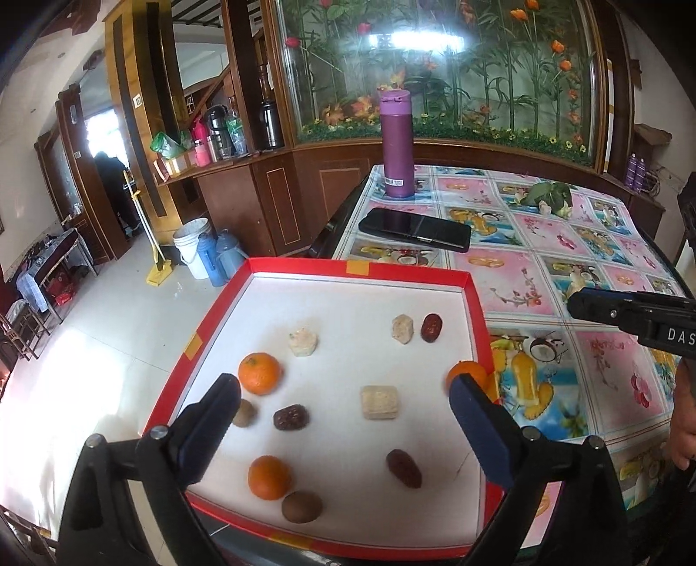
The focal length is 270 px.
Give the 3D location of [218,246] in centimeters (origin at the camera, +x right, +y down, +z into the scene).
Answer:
(-75.9, -32.3, 146.6)

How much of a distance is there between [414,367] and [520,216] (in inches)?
16.39

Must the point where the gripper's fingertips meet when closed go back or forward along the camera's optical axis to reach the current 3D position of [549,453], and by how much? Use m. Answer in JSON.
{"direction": "back", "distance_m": 0.079}

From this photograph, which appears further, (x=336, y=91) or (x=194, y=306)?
(x=194, y=306)

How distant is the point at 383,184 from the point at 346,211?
157 millimetres

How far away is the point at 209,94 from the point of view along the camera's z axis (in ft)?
4.19

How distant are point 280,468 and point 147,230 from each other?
233.0 centimetres

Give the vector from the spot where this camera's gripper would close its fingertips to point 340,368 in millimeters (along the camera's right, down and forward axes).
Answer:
(-3, 24, 93)

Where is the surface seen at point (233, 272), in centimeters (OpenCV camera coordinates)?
(-67.8, -17.1, 153.7)

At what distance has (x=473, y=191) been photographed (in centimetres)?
51.7

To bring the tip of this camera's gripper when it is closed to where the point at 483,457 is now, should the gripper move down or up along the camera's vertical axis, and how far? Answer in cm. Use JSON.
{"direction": "down", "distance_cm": 1.7}

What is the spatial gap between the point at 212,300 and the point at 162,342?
1.397 feet

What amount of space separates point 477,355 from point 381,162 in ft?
4.19

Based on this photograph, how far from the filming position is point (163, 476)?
0.04m

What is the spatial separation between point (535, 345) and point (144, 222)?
241.8 centimetres

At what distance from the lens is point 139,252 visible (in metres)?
2.44

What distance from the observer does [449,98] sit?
994 millimetres

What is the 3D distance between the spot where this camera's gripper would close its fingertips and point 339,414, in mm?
81

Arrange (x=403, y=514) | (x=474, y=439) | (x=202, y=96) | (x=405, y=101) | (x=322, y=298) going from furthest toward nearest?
(x=202, y=96) → (x=405, y=101) → (x=322, y=298) → (x=403, y=514) → (x=474, y=439)

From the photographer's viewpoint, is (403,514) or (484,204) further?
(484,204)

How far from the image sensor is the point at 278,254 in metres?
1.65

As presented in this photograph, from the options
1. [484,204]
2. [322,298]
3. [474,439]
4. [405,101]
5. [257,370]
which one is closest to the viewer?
[474,439]

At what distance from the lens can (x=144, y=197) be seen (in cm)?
159.4

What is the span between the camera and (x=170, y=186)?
4.977 feet

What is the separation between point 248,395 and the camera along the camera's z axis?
0.20m

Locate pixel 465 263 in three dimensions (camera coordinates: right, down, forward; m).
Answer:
(0.163, -0.050, 0.332)

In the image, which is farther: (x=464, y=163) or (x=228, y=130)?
(x=228, y=130)
